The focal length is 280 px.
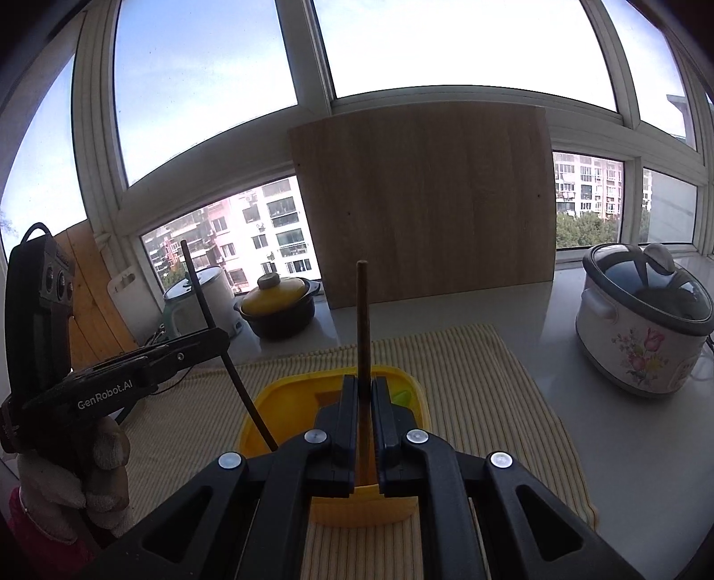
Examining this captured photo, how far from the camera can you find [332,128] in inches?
17.51

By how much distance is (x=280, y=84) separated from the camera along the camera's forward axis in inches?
17.17

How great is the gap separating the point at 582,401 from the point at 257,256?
0.78m

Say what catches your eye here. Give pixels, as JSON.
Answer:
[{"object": "black chopstick", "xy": [210, 321]}, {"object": "brown chopstick", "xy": [363, 321]}, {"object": "flowered white rice cooker", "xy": [643, 330]}]

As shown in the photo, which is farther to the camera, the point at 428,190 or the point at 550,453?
the point at 428,190

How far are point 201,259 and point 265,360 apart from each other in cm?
42.8

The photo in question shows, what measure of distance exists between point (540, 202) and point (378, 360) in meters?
0.49

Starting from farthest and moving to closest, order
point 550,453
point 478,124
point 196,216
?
point 196,216, point 478,124, point 550,453

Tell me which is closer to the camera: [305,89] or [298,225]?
[305,89]

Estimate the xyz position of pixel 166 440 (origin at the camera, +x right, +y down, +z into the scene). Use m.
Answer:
(-0.330, 0.226, 0.343)

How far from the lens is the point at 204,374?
0.48m

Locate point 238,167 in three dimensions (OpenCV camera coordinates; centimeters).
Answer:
(-26.8, -31.6, 51.1)

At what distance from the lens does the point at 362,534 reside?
209mm

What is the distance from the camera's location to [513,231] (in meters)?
0.51

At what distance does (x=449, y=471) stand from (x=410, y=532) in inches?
9.12

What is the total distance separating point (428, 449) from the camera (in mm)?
71

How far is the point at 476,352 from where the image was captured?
403 millimetres

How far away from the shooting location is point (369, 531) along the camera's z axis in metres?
0.21
